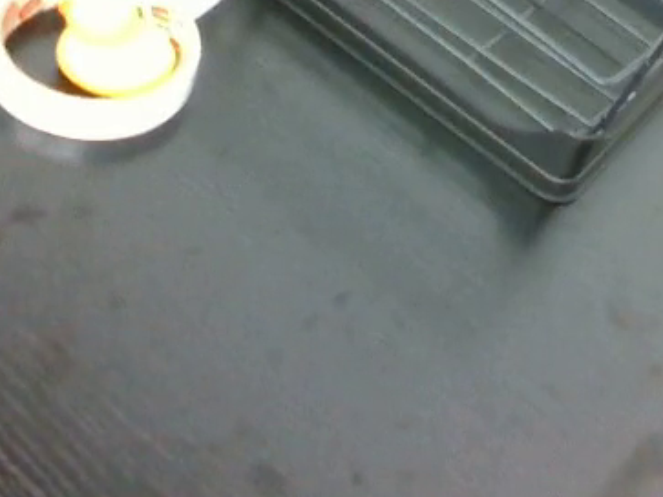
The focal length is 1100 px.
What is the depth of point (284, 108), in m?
0.538
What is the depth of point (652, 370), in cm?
50.3
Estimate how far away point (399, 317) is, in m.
0.479
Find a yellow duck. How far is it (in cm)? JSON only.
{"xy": [112, 53], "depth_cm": 50.3}
